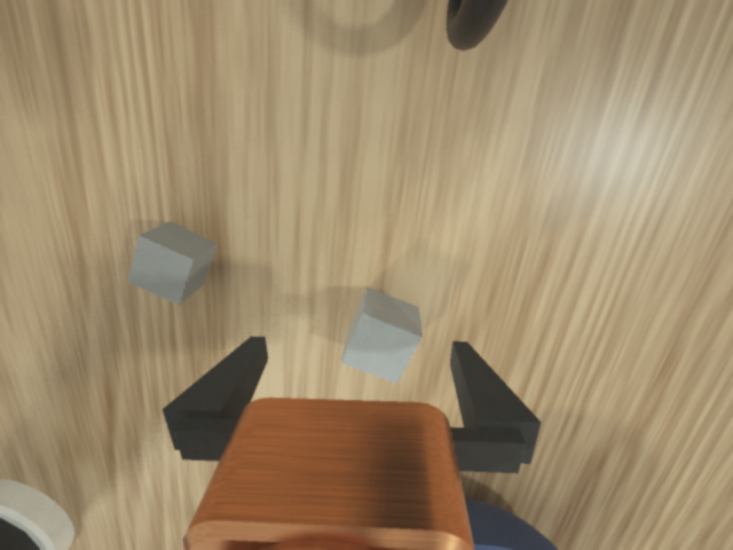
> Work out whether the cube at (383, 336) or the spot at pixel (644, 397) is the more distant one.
the spot at pixel (644, 397)
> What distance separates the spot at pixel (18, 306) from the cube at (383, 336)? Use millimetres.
around 218 mm
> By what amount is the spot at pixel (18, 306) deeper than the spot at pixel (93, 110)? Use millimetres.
around 45 mm
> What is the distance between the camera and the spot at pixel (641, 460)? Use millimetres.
around 231 mm
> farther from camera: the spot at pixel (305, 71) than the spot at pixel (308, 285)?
no
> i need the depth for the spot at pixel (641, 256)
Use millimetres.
around 183 mm
